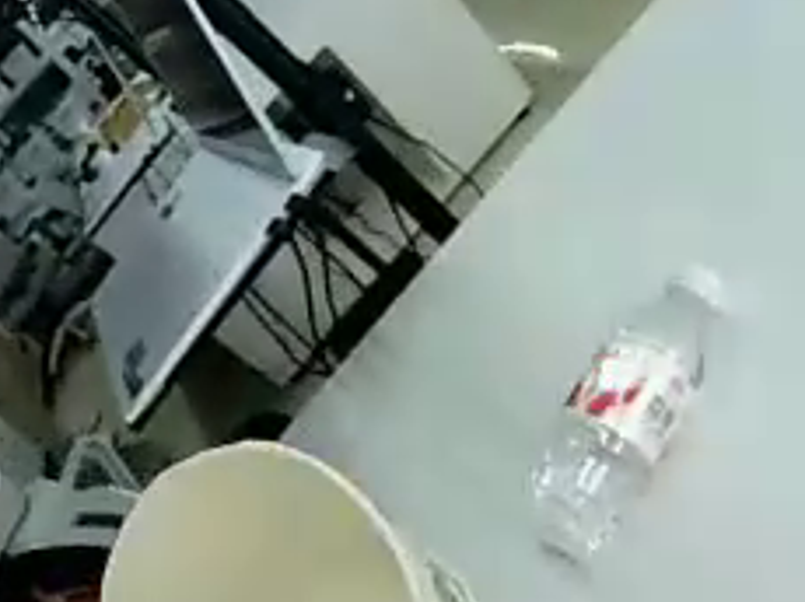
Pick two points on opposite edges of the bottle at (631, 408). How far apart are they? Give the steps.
Real span ≈ 5.9 cm
Edges: (577, 378), (672, 432)
Span in pixels = √((672 - 577)² + (432 - 378)²) = 109 px
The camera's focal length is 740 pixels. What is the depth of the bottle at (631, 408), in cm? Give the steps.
Distance from the camera = focal length · real span / span in pixels = 740 · 5.9 / 109 = 40.1 cm
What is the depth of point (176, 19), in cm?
55.2
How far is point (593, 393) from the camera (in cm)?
38.1
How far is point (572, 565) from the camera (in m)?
0.386
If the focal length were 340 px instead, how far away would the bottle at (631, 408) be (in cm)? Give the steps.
Distance from the camera = focal length · real span / span in pixels = 340 · 5.9 / 109 = 18.4 cm
